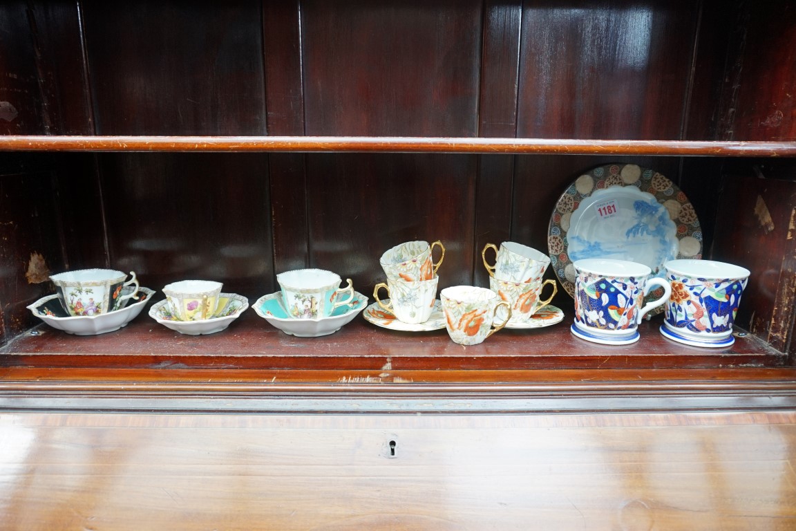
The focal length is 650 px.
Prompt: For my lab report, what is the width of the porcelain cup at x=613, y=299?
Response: about 11.9 cm

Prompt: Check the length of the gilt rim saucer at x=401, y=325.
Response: about 10.5 cm

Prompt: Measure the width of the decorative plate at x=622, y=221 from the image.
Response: about 20.7 cm

